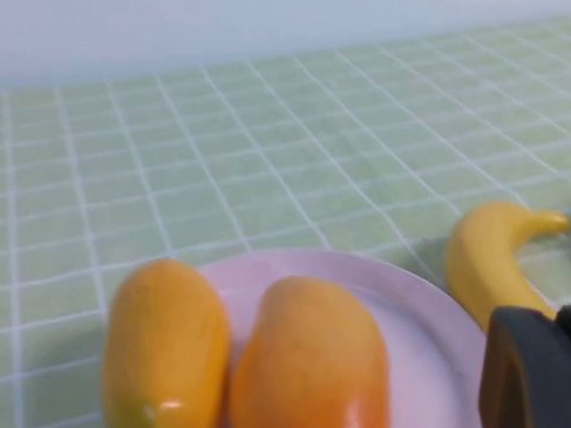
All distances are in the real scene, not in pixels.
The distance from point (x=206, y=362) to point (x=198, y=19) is 47.6 cm.
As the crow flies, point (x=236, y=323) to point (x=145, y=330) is 9.9 cm.
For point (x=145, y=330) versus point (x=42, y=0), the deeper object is point (x=42, y=0).
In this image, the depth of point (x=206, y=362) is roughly 29.6 cm.
